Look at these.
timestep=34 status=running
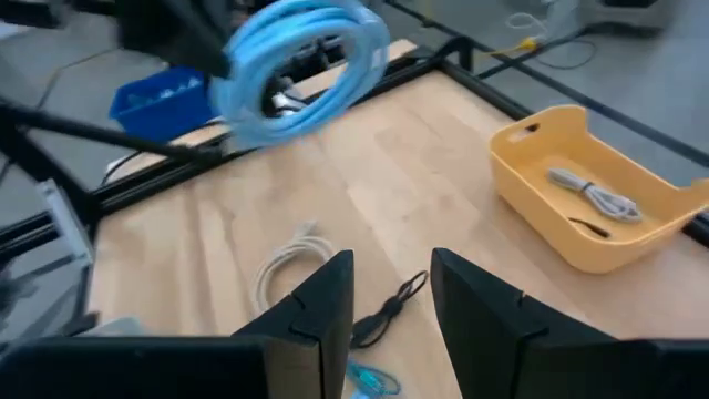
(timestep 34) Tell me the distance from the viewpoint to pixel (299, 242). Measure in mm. 507
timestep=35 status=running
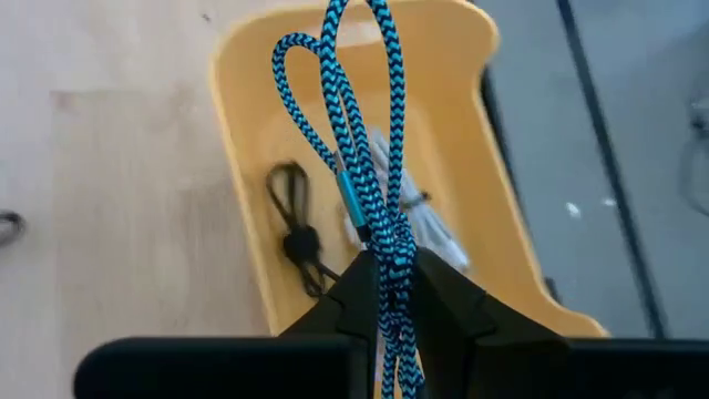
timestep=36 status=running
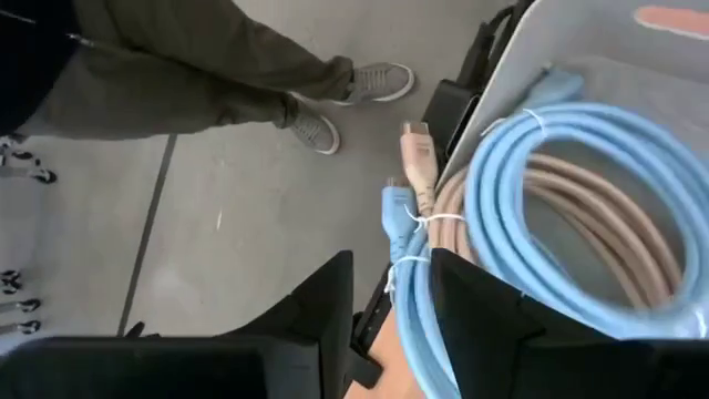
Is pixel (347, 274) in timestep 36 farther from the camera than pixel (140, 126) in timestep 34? no
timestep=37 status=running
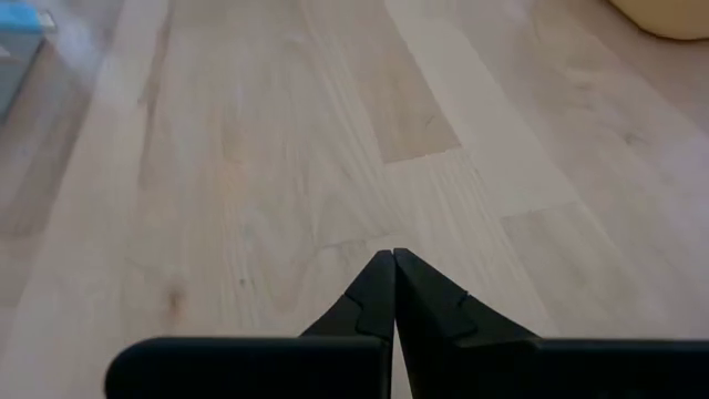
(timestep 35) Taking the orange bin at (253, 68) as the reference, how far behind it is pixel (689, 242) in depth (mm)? 1212
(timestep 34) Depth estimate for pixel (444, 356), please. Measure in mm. 371
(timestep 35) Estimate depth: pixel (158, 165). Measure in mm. 206
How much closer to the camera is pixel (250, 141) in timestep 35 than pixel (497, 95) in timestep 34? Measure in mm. 413
